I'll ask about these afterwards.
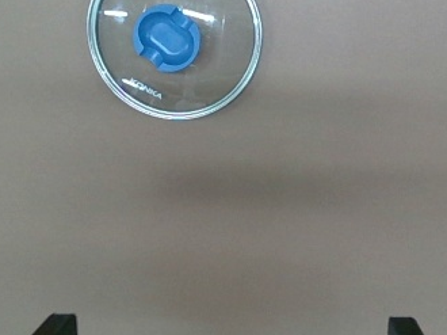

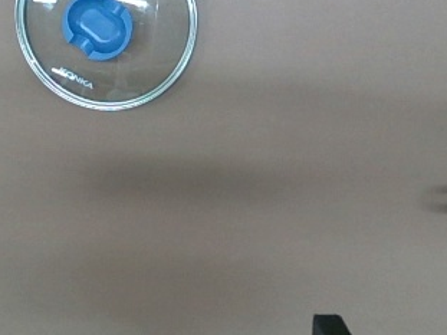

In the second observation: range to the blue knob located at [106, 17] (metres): 0.481
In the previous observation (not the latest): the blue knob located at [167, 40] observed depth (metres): 0.477
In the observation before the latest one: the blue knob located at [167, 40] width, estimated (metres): 0.062
